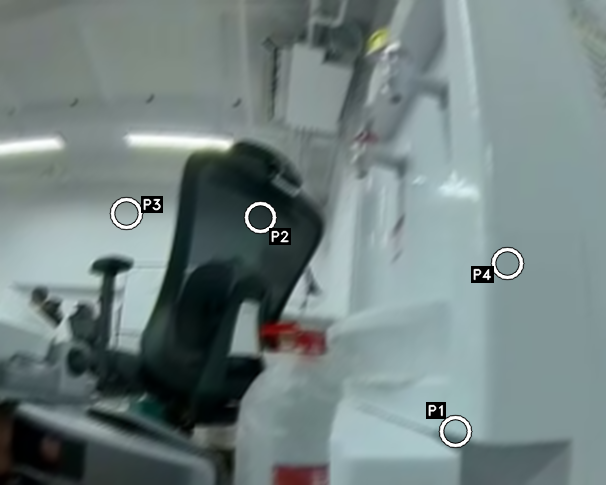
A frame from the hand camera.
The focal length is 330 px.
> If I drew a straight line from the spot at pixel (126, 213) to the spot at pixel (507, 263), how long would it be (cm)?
517.0
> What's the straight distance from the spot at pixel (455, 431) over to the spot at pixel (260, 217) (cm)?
94.8
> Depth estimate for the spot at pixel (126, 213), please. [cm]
461.9
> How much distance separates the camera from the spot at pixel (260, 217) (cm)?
101.4
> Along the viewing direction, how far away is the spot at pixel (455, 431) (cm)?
9.2
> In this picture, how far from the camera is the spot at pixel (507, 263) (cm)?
10.3
